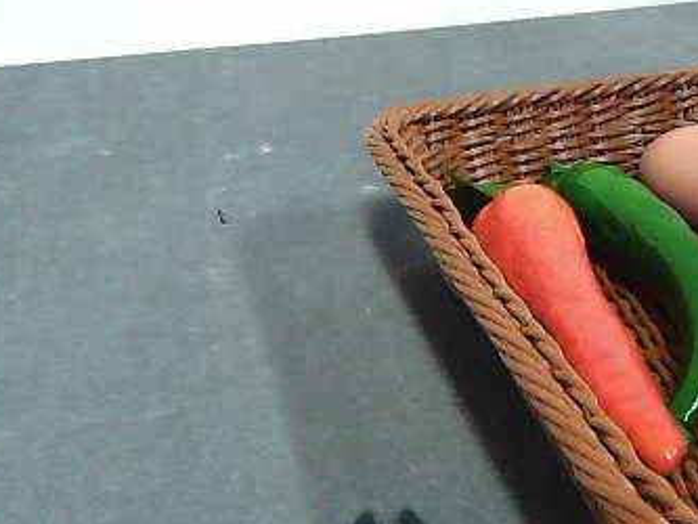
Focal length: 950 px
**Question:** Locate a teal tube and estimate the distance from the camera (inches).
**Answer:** Not in this picture

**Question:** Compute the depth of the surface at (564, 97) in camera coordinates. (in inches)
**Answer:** 17.3 inches

